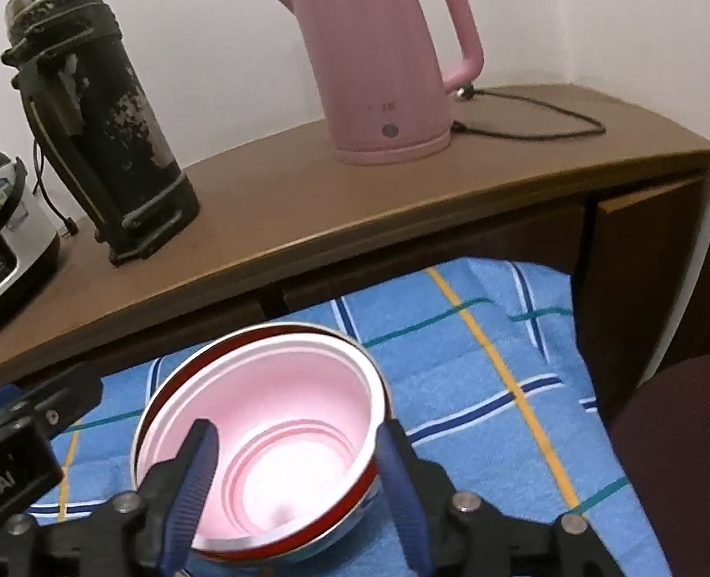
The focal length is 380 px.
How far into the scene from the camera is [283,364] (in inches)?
7.65

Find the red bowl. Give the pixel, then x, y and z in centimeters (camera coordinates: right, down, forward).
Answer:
(355,501), at (0.2, 7.4, 11.8)

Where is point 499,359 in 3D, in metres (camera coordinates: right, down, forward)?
(0.092, 0.041, 0.224)

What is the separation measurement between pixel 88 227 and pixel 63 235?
0.256ft

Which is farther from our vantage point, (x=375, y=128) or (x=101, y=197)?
(x=375, y=128)

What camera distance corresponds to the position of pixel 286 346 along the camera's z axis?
0.628 feet

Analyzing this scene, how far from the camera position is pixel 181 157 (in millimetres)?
590

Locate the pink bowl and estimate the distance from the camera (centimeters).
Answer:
(286,455), 18.7 centimeters

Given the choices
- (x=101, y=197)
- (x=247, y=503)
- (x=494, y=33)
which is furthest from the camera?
(x=494, y=33)

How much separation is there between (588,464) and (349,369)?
14.2cm

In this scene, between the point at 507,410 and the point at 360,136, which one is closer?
the point at 507,410

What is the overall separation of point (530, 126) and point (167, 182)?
1.425 feet

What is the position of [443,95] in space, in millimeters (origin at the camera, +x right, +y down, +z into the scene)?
(104, -213, 377)

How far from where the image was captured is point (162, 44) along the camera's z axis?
0.47m

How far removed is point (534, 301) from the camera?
284 millimetres

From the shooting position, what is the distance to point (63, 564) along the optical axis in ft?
0.15

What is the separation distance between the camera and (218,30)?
0.48m

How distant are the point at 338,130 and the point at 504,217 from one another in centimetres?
19.7

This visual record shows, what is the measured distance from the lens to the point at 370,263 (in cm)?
32.5
